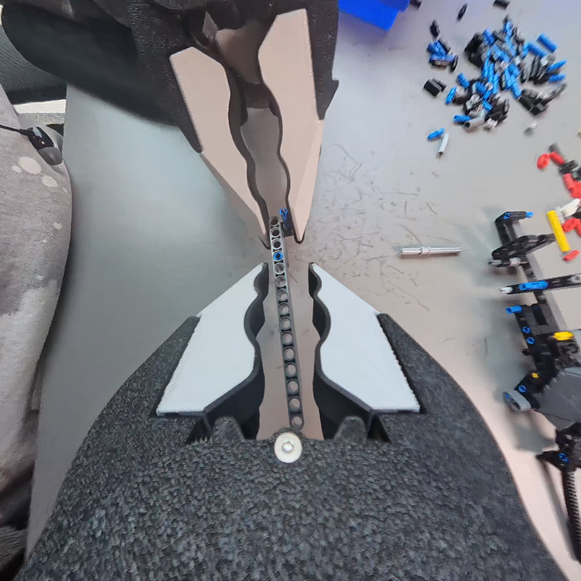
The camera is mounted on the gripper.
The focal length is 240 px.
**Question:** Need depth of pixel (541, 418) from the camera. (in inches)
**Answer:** 7.5 in

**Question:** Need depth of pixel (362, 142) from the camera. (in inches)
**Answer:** 8.8 in

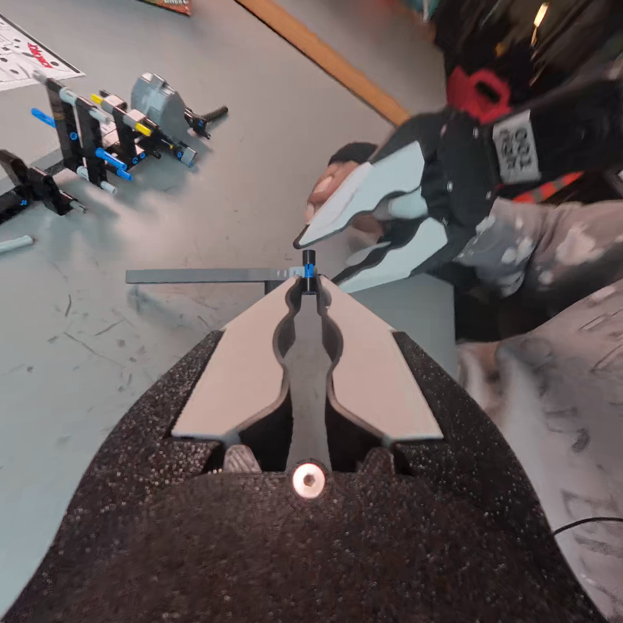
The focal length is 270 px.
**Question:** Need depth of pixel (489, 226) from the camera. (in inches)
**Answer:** 11.8 in

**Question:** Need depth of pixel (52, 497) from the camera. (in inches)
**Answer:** 4.7 in

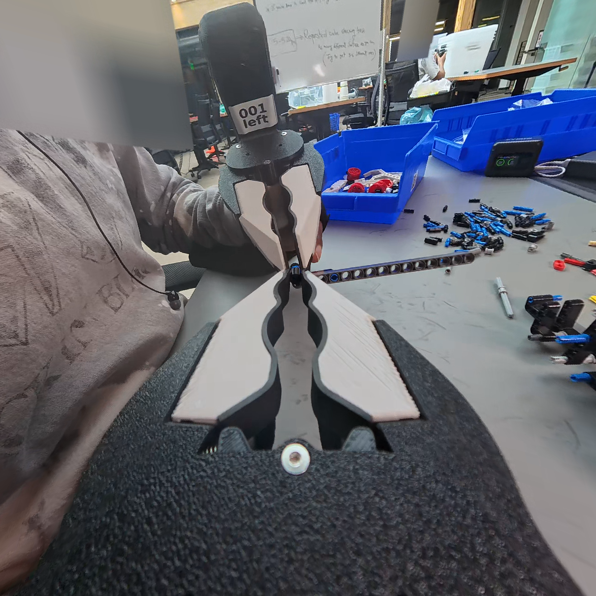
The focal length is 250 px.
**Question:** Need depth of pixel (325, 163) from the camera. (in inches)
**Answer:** 21.8 in

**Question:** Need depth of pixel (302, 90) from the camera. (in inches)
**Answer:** 98.8 in

